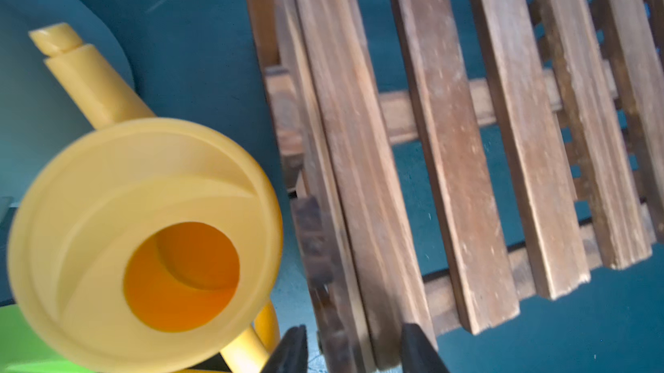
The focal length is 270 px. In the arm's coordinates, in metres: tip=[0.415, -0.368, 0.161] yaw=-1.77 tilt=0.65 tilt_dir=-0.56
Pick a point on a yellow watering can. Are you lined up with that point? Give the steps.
Yellow watering can: at (135, 191)
Going straight down, the gripper lands at: (356, 319)
Gap right in the image ≈ -0.081 m
Gap up in the image ≈ 0.043 m
Image right, in the arm's axes = (cos(yaw), sin(yaw)) = (cos(-1.77), sin(-1.77)) = (-0.198, -0.980)
Image up, in the arm's axes = (-sin(yaw), cos(yaw)) = (0.980, -0.198)
Move = gap right * image right + gap up * image up = -0.081 * (-0.198, -0.980) + 0.043 * (0.980, -0.198) = (0.058, 0.071) m
Goal = tip + move = (0.415, -0.368) + (0.058, 0.071) = (0.473, -0.297) m
Length of the move = sqrt(0.058^2 + 0.071^2) = 0.092 m
Lined up (within 0.02 m)? 0.092 >= 0.02, so no
